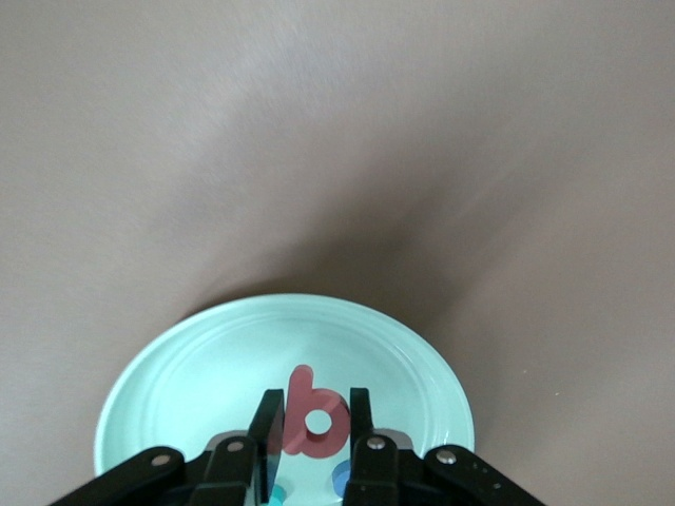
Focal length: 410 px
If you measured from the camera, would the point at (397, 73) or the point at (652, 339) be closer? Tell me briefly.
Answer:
That's the point at (397, 73).
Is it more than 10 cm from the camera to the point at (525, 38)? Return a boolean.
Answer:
True
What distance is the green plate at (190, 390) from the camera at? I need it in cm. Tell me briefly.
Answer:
It's about 21.9 cm away.
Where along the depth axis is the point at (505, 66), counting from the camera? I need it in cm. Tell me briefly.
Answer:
Depth: 19.1 cm.
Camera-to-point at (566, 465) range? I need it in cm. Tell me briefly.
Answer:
Roughly 26.3 cm from the viewpoint.
